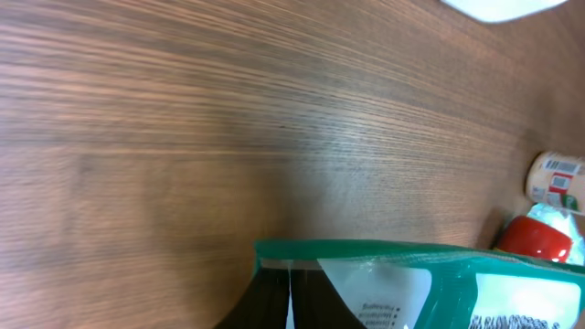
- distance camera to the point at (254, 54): 0.151 m
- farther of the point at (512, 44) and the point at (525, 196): the point at (525, 196)
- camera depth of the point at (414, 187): 0.248 m
